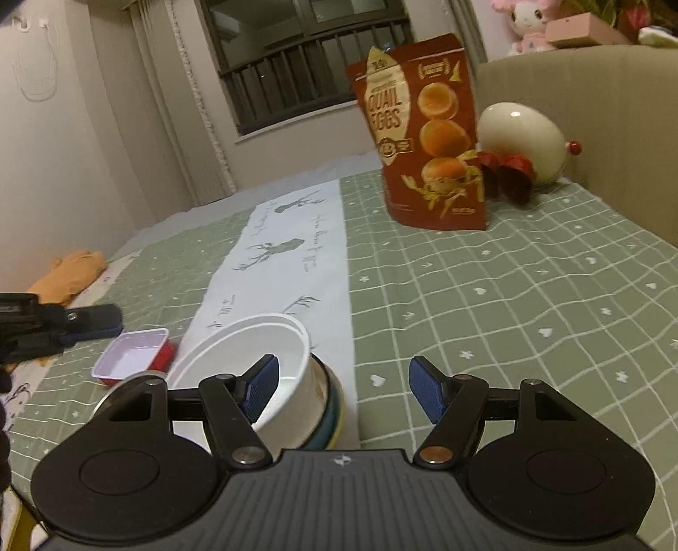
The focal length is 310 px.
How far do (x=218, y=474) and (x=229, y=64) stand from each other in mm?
2593

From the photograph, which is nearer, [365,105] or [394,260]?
[394,260]

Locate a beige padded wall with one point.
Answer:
[595, 126]

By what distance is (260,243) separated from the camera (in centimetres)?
74.8

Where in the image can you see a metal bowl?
(126, 382)

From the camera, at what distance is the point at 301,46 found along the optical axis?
71.86 inches

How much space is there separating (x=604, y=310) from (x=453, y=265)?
0.232m

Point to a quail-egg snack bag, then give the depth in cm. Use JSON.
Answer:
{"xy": [428, 139], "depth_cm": 51.4}

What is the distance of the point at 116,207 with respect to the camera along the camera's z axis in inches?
61.08

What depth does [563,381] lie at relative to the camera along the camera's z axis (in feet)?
0.769

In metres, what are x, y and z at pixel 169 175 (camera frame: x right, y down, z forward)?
(-1.272, -0.755, 2.061)

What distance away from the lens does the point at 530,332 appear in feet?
0.981

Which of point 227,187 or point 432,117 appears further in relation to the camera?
point 227,187

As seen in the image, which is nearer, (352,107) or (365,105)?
(365,105)

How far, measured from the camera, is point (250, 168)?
2.218m

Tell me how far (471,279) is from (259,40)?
2.355 m

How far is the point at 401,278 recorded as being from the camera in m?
0.462

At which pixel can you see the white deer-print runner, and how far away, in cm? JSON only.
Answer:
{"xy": [292, 263], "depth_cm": 61.0}

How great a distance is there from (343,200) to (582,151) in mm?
619

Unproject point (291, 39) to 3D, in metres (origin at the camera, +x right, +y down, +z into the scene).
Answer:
(-0.344, -1.695, 1.801)

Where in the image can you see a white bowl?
[253, 352]

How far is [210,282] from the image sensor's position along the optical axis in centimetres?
64.9

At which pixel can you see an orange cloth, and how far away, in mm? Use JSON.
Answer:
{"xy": [70, 276], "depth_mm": 997}
